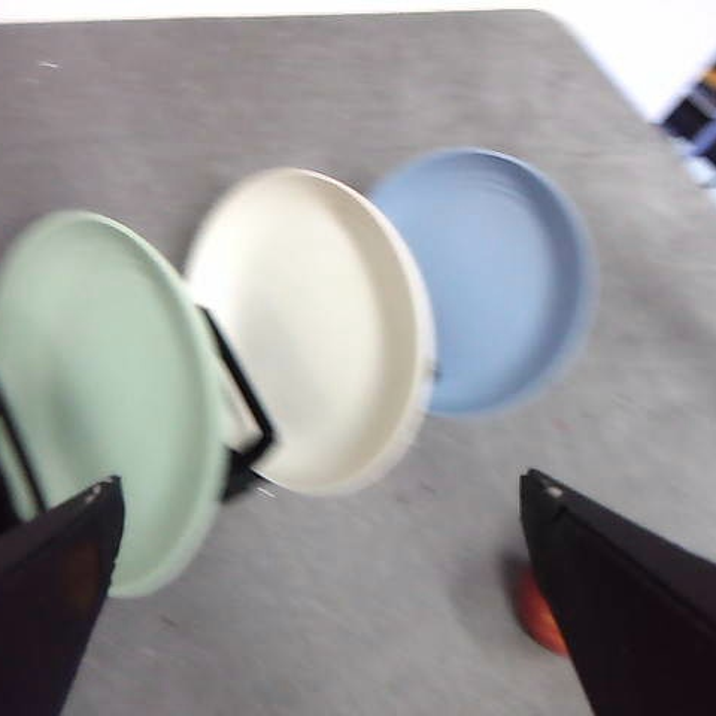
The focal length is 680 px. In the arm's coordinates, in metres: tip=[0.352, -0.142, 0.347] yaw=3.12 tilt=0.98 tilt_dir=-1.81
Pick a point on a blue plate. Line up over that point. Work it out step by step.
Blue plate: pixel (497, 239)
Going straight down, the gripper lands at: (145, 709)
Offset right in the image ≈ 0.201 m
Offset up in the image ≈ 0.307 m
Image right, in the arm's axes = (cos(yaw), sin(yaw)) = (cos(3.12), sin(3.12)) = (-1.000, 0.022)
Image up, in the arm's axes = (-sin(yaw), cos(yaw)) = (-0.022, -1.000)
Move = offset right · image right + offset up · image up = 0.201 · (-1.000, 0.022) + 0.307 · (-0.022, -1.000) = (-0.208, -0.303) m
Goal = tip + move = (0.352, -0.142) + (-0.208, -0.303) = (0.144, -0.445) m
Length of the move = √((-0.208)² + (-0.303)²) = 0.368 m
Lined up already (within 0.02 m)? 0.368 ≥ 0.02, so no
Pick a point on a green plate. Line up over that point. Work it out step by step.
Green plate: pixel (99, 349)
Going straight down, the gripper lands at: (145, 709)
Offset right in the image ≈ -0.062 m
Offset up in the image ≈ 0.172 m
Image right, in the arm's axes = (cos(yaw), sin(yaw)) = (cos(3.12), sin(3.12)) = (-1.000, 0.022)
Image up, in the arm's axes = (-sin(yaw), cos(yaw)) = (-0.022, -1.000)
Move = offset right · image right + offset up · image up = -0.062 · (-1.000, 0.022) + 0.172 · (-0.022, -1.000) = (0.058, -0.173) m
Goal = tip + move = (0.352, -0.142) + (0.058, -0.173) = (0.410, -0.315) m
Length of the move = √(0.058² + (-0.173)²) = 0.182 m
Lined up already (within 0.02 m)? 0.182 ≥ 0.02, so no
